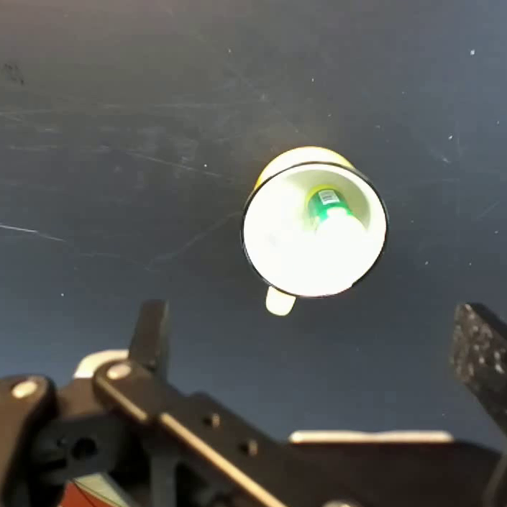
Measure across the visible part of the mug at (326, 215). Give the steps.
Real size ≈ 9.3 cm
Opposite edges: (244, 249), (378, 195)
Size in the image = √((378 - 244)² + (249 - 195)²) = 144 px
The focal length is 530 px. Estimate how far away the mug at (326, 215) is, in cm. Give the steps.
Distance from the camera = focal length × real size / size in the image = 530 × 9.3 / 144 = 34.2 cm
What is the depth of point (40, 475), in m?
0.106
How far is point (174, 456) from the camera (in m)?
0.090
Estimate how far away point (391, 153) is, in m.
0.404
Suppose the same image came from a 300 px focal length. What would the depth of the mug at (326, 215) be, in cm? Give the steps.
Distance from the camera = focal length × real size / size in the image = 300 × 9.3 / 144 = 19.4 cm
